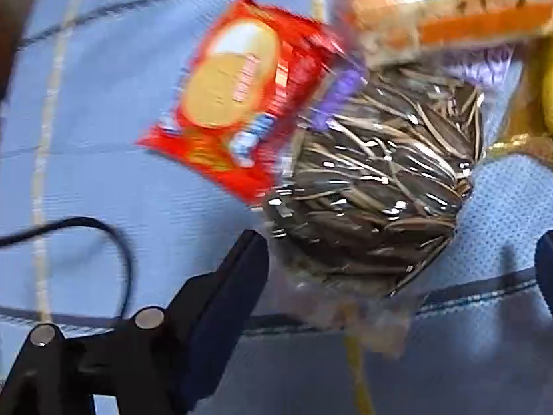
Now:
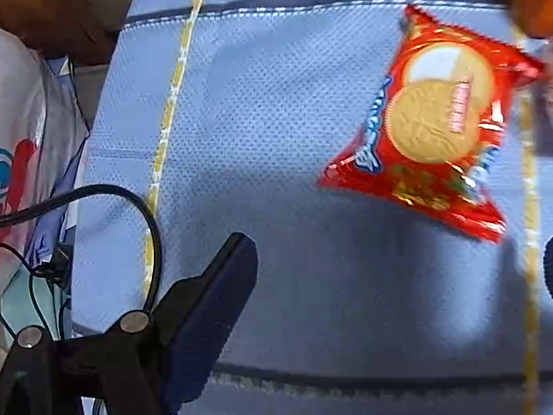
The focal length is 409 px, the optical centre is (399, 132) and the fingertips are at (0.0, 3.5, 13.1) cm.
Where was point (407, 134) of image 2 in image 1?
[201, 103]
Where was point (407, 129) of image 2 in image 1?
[201, 99]
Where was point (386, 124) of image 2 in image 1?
[186, 95]
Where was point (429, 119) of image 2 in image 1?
[220, 89]
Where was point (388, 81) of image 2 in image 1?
[195, 56]
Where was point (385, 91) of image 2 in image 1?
[190, 65]
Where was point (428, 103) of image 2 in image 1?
[221, 75]
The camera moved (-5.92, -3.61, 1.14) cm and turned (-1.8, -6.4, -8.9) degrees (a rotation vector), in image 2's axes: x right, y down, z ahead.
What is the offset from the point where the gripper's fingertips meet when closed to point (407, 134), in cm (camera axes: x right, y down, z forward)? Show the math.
Match in image 1: (201, 103)
Lens distortion: too large to triangulate
Estimated depth ≈ 13.7 cm
Right of the camera = (x − centre x) × depth / focal length = (407 − 399) × 13.7 / 409 = 0.3 cm
Down from the camera = (y − centre y) × depth / focal length = (134 − 132) × 13.7 / 409 = 0.1 cm
Offset = (right, down, depth) − fingertips = (0.3, 0.1, 13.7) − (0.0, 3.5, 13.1) = (0.3, -3.4, 0.6) cm
If I closed now, would that point be between the fingertips? no
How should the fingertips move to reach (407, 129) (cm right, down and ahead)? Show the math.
Match in image 1: (201, 99)
Lens distortion: too large to triangulate
Estimated depth ≈ 13.7 cm
Right of the camera = (x − centre x) × depth / focal length = (407 − 399) × 13.7 / 409 = 0.3 cm
Down from the camera = (y − centre y) × depth / focal length = (129 − 132) × 13.7 / 409 = -0.1 cm
Offset = (right, down, depth) − fingertips = (0.3, -0.1, 13.7) − (0.0, 3.5, 13.1) = (0.3, -3.6, 0.6) cm
If I closed now, would that point be between the fingertips? no
